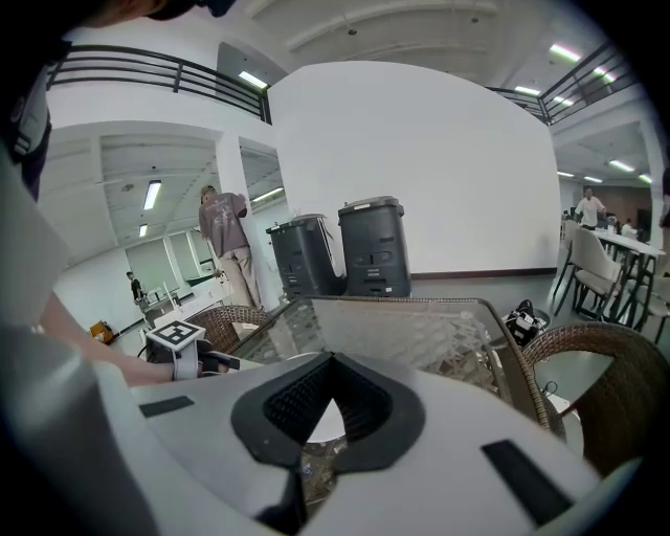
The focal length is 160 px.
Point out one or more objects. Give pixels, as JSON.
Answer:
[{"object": "plate", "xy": [324, 422]}]

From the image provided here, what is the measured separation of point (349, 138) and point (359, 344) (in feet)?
7.130

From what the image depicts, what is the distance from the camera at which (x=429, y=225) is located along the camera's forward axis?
1.602 meters

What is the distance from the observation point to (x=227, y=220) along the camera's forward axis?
4.111ft

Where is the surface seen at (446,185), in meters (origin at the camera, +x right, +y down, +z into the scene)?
(1.208, -0.949, 1.380)

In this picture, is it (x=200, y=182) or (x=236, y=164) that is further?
(x=200, y=182)

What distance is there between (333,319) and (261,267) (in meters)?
1.518

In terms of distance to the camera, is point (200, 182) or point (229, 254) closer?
point (229, 254)

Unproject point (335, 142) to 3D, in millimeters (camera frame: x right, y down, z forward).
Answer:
(4, -1619, 1638)

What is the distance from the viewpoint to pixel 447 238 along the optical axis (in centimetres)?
156.5

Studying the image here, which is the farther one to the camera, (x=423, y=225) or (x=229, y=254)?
(x=423, y=225)

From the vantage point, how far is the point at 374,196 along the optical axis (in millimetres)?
1724

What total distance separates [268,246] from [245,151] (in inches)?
122.45

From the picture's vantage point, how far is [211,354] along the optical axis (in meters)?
0.165

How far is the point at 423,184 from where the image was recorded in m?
1.475

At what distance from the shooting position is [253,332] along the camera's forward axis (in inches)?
16.09

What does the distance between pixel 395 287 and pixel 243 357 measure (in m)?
1.238

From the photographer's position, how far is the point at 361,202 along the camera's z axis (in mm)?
1249
